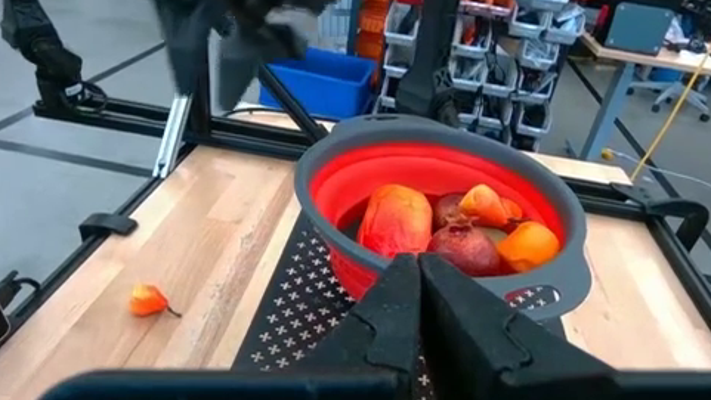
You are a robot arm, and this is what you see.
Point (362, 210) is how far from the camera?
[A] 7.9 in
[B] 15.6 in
B
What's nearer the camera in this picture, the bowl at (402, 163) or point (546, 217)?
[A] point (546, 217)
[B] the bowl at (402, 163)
A
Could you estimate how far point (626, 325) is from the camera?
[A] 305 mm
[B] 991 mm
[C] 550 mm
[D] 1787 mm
C
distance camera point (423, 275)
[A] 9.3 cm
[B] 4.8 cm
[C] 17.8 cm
A
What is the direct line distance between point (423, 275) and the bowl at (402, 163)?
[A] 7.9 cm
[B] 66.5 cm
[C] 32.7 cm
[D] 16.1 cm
C
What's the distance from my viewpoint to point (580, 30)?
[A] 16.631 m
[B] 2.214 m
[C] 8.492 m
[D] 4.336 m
B
